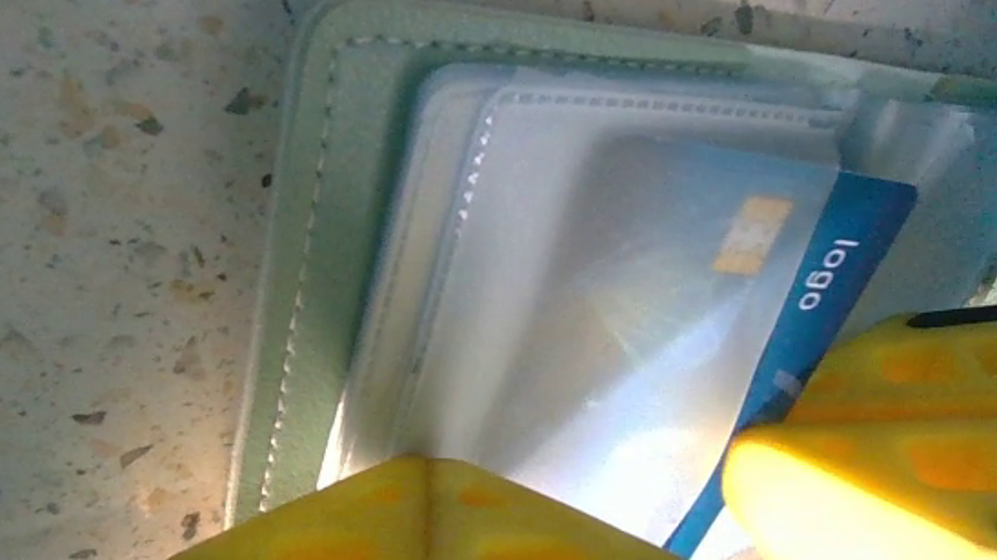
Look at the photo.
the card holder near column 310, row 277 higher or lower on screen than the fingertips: higher
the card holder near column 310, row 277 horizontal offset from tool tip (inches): left by 0.5
